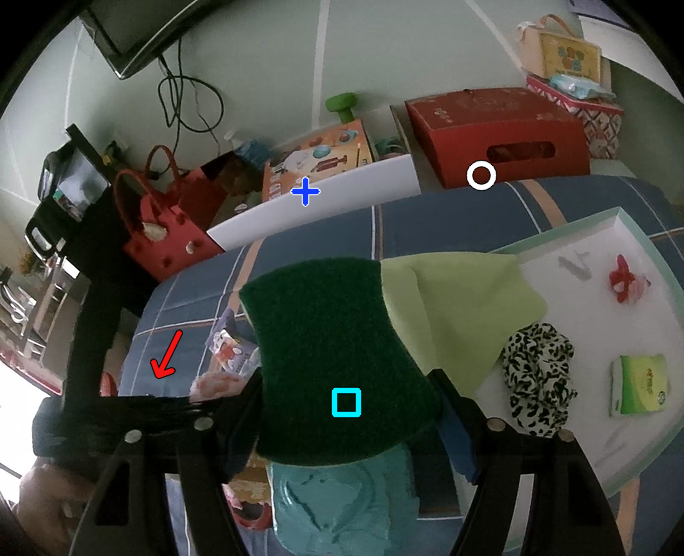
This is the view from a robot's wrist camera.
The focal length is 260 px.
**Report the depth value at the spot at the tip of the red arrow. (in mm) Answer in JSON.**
{"estimate_mm": 337}

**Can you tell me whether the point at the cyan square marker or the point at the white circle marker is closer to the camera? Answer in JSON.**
{"estimate": "point at the cyan square marker"}

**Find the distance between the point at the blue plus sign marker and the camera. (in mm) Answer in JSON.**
{"estimate_mm": 386}

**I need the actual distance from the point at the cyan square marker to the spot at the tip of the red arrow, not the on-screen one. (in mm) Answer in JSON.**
{"estimate_mm": 402}

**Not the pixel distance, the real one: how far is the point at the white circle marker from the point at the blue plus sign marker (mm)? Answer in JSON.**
{"estimate_mm": 295}

